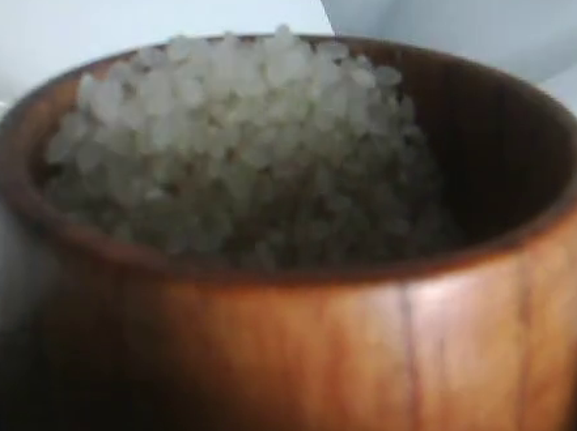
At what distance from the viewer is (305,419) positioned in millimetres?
61

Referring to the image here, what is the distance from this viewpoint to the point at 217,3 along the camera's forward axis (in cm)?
43.3

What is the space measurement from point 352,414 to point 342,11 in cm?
60.3

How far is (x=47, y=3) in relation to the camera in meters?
0.34

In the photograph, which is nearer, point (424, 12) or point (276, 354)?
point (276, 354)

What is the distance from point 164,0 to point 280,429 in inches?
15.07

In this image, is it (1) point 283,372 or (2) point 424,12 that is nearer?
(1) point 283,372

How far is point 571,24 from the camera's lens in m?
0.45

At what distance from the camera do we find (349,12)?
61.4cm

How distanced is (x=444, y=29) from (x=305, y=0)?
0.12 m

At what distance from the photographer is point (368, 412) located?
62mm

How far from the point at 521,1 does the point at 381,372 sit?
0.48 m

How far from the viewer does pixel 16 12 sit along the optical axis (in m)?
0.33

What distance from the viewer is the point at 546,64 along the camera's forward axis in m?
0.47

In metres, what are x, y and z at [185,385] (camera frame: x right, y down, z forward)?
(-0.009, 0.016, 0.060)

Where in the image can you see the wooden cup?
(292, 324)

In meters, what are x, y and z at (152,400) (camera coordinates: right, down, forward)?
(-0.013, 0.017, 0.062)

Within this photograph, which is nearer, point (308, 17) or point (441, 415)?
point (441, 415)
